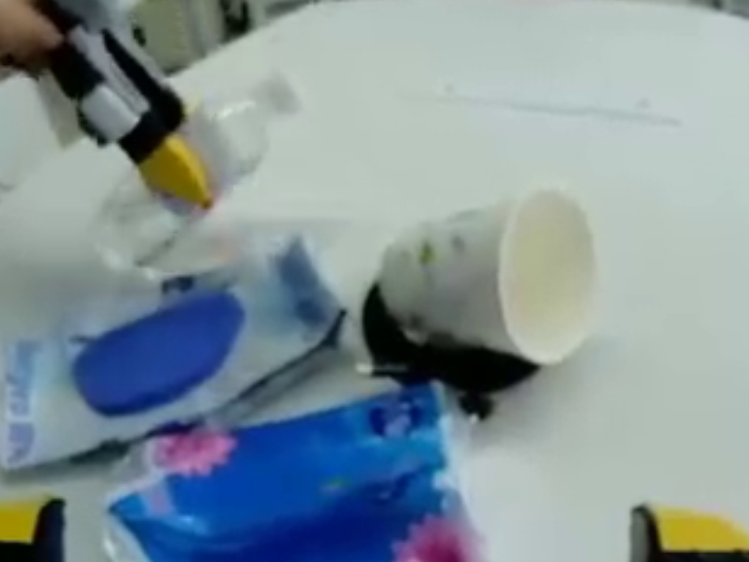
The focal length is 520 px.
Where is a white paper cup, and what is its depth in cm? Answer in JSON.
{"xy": [492, 278], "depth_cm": 17.7}
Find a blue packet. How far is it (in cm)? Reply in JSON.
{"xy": [314, 534], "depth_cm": 16.7}
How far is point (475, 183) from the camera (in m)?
0.355
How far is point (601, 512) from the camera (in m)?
0.166
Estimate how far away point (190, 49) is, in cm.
343.8
